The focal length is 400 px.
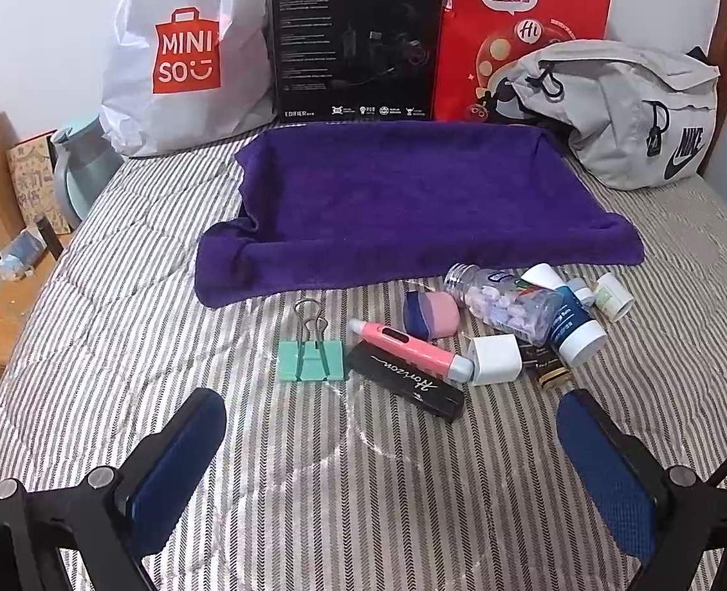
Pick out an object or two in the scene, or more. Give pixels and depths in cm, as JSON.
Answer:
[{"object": "folded purple towel", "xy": [399, 199], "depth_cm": 37.6}]

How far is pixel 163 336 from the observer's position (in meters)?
0.277

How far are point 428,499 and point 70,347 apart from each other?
302mm

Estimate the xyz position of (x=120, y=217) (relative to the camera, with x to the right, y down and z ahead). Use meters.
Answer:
(-0.277, -0.084, 0.381)

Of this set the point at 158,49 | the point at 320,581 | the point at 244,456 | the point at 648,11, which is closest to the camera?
the point at 320,581

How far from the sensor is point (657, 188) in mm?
419

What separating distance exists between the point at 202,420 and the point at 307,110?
484 mm

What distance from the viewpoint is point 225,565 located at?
0.567ft

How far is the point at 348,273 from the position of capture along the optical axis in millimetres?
297

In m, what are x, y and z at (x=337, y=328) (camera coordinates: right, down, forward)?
(-0.019, 0.024, 0.282)

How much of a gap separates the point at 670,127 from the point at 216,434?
0.534 meters

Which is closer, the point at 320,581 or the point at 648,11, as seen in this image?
the point at 320,581

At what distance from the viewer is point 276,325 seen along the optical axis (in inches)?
11.20

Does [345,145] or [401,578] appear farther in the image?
[345,145]

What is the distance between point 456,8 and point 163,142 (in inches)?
15.84

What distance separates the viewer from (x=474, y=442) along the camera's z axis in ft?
0.723

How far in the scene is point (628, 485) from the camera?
0.207 feet

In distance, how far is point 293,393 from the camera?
24.8 cm
